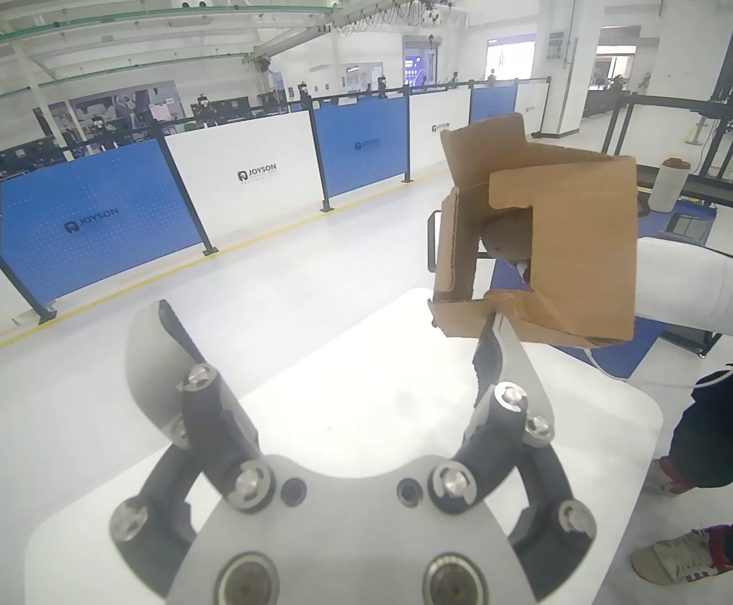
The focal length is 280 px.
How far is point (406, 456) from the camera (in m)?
0.451
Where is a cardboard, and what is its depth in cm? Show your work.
Location: (571, 202)
Edges: (529, 341), (543, 144)
Apparent size = sqrt((543 - 529)**2 + (341 - 144)**2) = 197 px
Physical size ~ 9.2 cm
Distance = focal length * physical size / apparent size = 280 * 9.2 / 197 = 13.1 cm
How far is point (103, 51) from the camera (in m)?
3.729
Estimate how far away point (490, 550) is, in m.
0.051
